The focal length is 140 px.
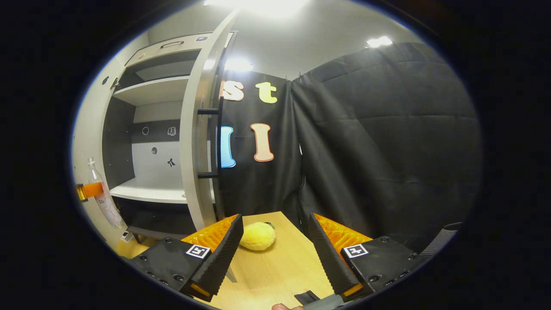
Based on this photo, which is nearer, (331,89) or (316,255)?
(316,255)

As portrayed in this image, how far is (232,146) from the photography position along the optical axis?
33.82 inches

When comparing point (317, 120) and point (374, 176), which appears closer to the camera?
point (374, 176)

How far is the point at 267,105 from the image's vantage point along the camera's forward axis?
1.06 meters

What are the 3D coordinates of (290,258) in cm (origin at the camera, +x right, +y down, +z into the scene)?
(6.1, 50.2, 45.8)

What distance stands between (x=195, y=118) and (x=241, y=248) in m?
0.65

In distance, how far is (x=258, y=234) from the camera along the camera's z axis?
1.654ft

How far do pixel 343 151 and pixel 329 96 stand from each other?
1.497ft

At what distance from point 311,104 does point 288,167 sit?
0.60m

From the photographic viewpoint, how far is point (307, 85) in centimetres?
102.4

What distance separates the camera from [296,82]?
3.753 feet

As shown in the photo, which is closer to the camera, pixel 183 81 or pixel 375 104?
pixel 183 81

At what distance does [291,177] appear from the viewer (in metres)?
1.09

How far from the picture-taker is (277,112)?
3.624 feet

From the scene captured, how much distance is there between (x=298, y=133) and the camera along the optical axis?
1.12 m

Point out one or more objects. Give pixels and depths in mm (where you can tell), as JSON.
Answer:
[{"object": "light wooden table", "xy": [275, 267]}, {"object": "yellow plush toy", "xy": [257, 236], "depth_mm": 495}]

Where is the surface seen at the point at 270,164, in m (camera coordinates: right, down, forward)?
(-0.045, 0.054, 1.029)

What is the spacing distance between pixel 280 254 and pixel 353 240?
23.12 inches
